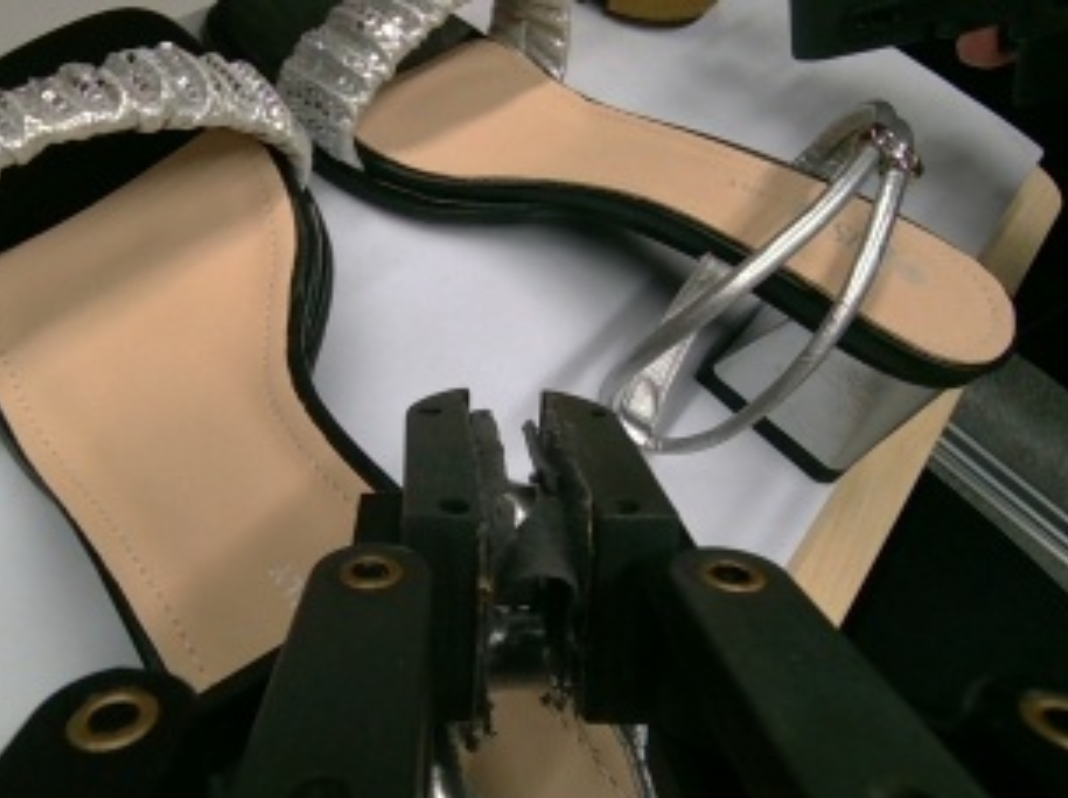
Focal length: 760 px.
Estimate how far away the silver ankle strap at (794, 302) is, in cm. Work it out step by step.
Actual span ≈ 2.7 cm
Edges: (747, 258), (836, 342)
Span in the image = √((836 − 747)² + (342 − 258)²) = 122 px
Distance from the camera = focal length × actual span / span in the image = 760 × 2.7 / 122 = 16.8 cm
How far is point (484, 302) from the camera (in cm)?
22.1
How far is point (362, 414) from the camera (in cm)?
19.2
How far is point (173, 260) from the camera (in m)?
0.165
